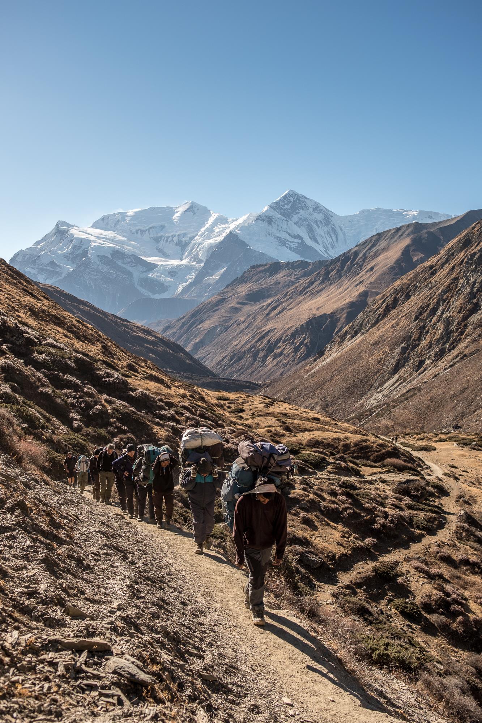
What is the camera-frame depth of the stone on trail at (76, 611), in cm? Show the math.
Edges: (65, 606), (90, 617)
Physical size across the view: about 25.2 cm
Apparent size = sqrt((90 - 65)^2 + (617 - 606)^2) = 27 px
Focal length: about 470 px
Depth = focal length * physical size / apparent size = 470 * 25.2 / 27 = 438.7 cm
